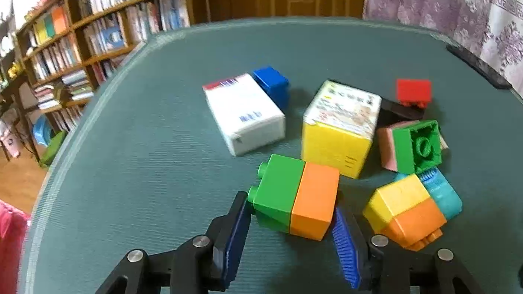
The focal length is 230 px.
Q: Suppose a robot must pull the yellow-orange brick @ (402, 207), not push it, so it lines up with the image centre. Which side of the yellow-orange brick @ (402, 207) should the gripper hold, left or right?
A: Left.
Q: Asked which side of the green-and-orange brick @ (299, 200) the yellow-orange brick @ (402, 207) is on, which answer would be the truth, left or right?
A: Right.
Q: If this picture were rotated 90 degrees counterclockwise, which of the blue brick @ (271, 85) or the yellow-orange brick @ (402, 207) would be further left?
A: The blue brick.
